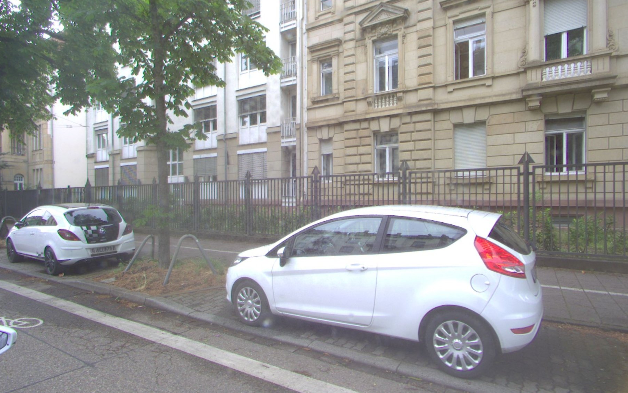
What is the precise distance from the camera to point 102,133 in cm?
2737

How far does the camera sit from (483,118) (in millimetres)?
12593

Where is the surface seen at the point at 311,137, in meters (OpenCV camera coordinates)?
(-0.10, -2.78, 16.67)

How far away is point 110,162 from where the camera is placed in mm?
26476

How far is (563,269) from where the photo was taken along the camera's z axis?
6.42 metres

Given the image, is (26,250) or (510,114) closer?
(26,250)

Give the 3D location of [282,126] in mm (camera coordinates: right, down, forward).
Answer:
(-1606, -3474, 17681)

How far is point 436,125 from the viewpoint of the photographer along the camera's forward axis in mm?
13498

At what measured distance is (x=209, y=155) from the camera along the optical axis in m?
20.5

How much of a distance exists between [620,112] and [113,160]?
29.4 metres

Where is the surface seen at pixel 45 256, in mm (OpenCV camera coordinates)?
(-5958, 1272, 7614)

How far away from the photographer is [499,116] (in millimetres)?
12308

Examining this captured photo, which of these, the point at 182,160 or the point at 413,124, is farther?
the point at 182,160

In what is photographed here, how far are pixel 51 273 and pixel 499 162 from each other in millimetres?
13640

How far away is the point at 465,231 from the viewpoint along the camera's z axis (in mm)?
3129

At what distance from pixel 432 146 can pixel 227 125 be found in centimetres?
1164

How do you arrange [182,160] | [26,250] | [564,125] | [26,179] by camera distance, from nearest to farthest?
[26,250] < [564,125] < [182,160] < [26,179]

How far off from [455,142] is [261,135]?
1000cm

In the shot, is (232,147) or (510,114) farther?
(232,147)

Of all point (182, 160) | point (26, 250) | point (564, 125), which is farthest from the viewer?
point (182, 160)

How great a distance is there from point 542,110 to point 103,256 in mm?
13833

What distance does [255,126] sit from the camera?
18.8 m

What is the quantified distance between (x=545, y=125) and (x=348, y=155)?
7.46 metres
